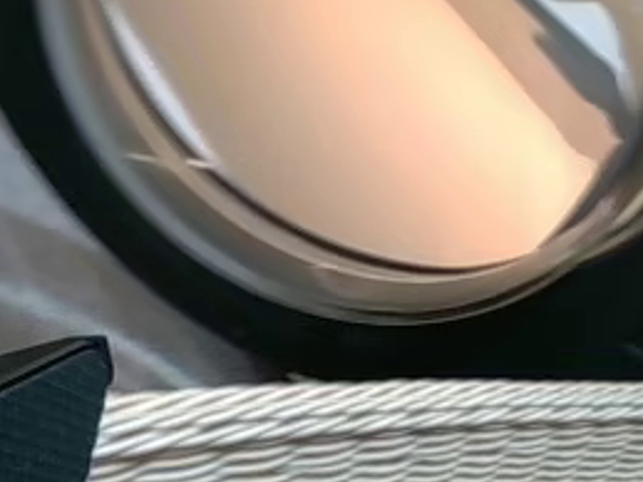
When the spot at <85, 125> and the basket at pixel <371, 470> are compared by distance to the camera, the closer is the basket at pixel <371, 470>.
The depth of the spot at <259, 135> is 43.2 centimetres.
The spot at <527, 68> appears at a camera distance of 38.5 centimetres.
The spot at <582, 152> lies at roughly 39.6 centimetres from the camera.
The camera sees the spot at <120, 132> at a depth of 42.0 centimetres.
In this image, the depth of the spot at <274, 100> is roughly 42.3 centimetres.
Relative to the camera, the spot at <172, 202> sits at a depth of 43.9 centimetres.
In the real scene, the basket at pixel <371, 470> and the spot at <120, 132> are separated by 18.2 centimetres, point to point.
